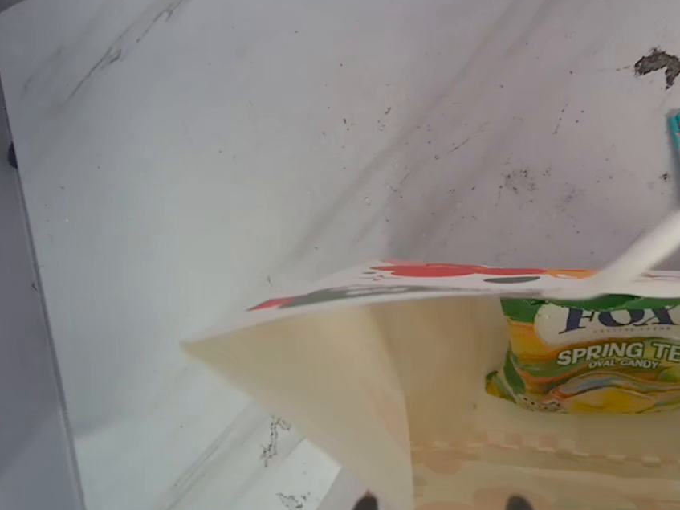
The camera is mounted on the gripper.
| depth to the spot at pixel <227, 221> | 45.9 cm |
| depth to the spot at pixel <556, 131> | 36.0 cm |
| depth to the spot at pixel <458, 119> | 38.8 cm |
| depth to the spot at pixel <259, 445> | 43.9 cm |
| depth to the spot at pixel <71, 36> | 53.0 cm |
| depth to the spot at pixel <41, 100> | 53.9 cm |
